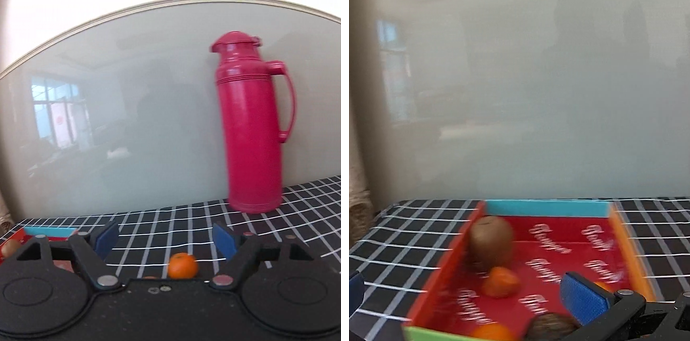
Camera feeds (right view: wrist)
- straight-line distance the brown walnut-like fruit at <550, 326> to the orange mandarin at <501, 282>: 87 mm.
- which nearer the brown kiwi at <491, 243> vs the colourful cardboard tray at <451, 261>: The colourful cardboard tray.
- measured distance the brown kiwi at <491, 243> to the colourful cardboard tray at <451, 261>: 52 mm.
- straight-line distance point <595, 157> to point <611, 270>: 284 mm.
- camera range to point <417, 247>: 377 mm.
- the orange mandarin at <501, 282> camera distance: 272 mm.
